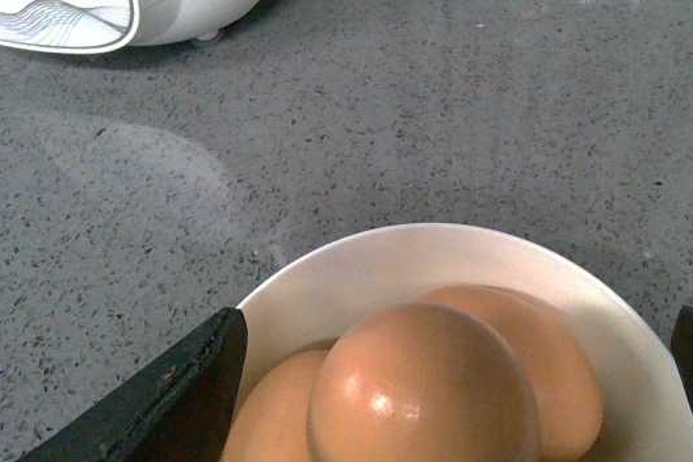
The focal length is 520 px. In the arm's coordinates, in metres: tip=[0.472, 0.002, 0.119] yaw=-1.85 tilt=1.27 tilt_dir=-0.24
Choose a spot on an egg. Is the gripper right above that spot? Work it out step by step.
Egg: at (423, 415)
Where the gripper would land: (449, 323)
Gap right in the image ≈ -0.004 m
Gap up in the image ≈ -0.021 m
Image right, in the arm's axes = (cos(yaw), sin(yaw)) = (cos(-1.85), sin(-1.85)) = (-0.276, -0.961)
Image up, in the arm's axes = (-sin(yaw), cos(yaw)) = (0.961, -0.276)
Move = gap right · image right + gap up · image up = -0.004 · (-0.276, -0.961) + (-0.021) · (0.961, -0.276) = (-0.019, 0.010) m
New position = tip + move = (0.472, 0.002) + (-0.019, 0.010) = (0.453, 0.012) m
Distance to move = √((-0.019)² + 0.010²) = 0.021 m
Lined up (within 0.02 m)? 0.021 ≥ 0.02, so no
